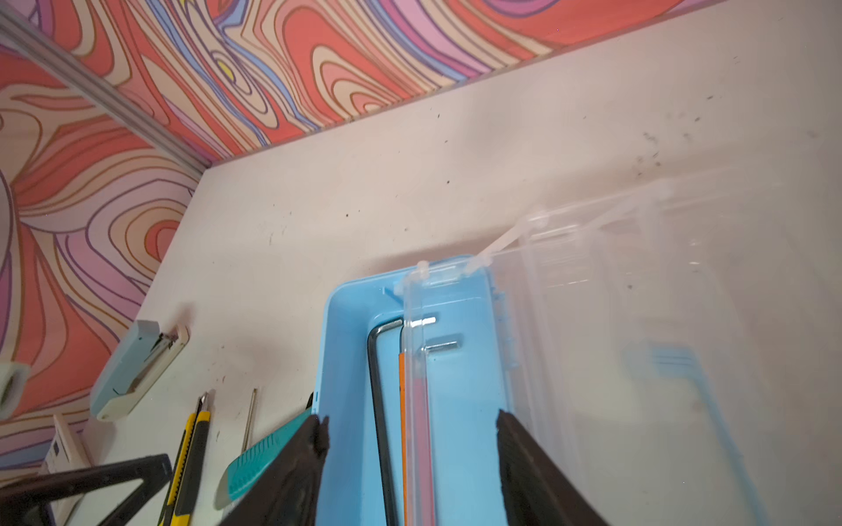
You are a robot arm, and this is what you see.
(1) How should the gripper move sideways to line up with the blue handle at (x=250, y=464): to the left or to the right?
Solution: left
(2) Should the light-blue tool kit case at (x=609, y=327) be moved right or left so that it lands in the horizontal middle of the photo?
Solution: left
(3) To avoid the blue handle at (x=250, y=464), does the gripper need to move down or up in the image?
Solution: up
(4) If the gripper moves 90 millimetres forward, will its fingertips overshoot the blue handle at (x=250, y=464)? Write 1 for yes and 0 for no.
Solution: 0
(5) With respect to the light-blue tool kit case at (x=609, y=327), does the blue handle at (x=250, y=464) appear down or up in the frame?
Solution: down
